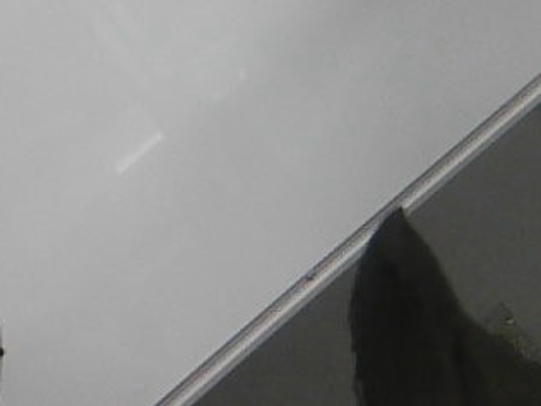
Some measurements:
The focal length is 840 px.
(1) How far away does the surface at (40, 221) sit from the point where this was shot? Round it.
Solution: 36 centimetres
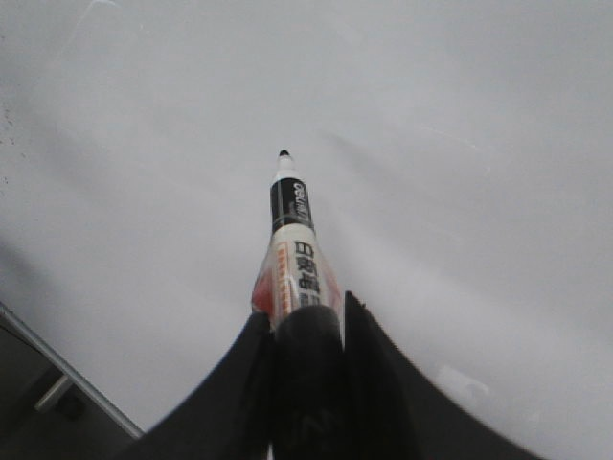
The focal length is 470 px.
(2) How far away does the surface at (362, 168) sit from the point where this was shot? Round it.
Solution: 26 centimetres
